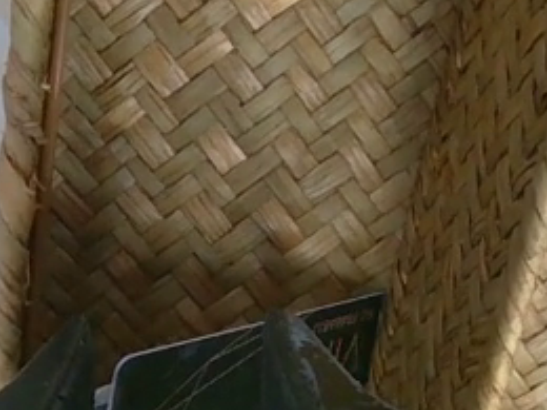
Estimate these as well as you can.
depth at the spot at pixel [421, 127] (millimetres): 203
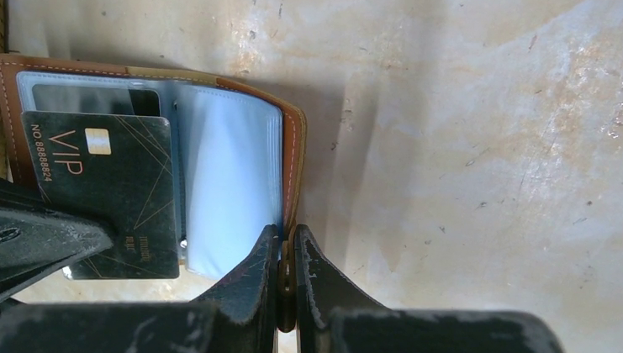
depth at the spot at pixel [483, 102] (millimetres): 127
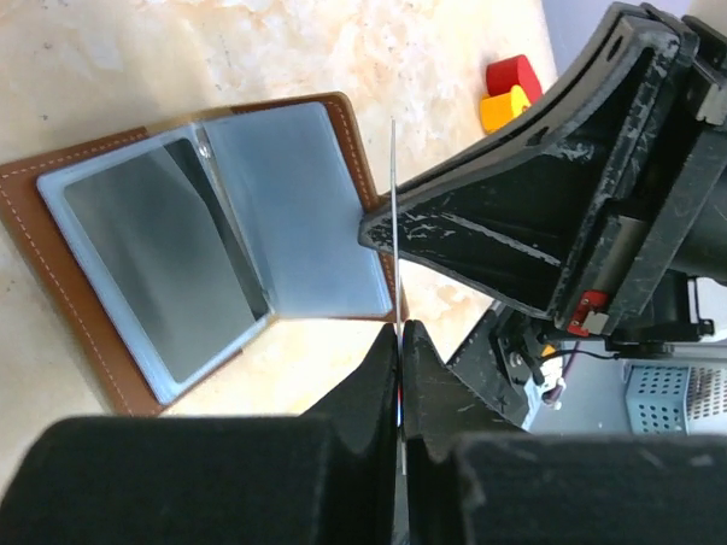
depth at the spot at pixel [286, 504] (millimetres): 32
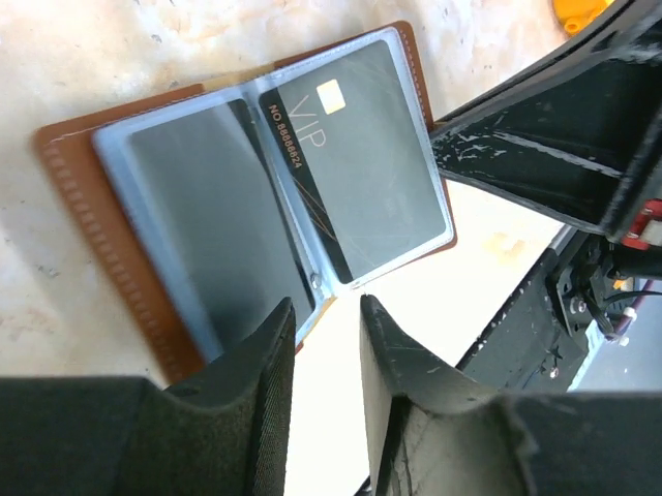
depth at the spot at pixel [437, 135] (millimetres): 185
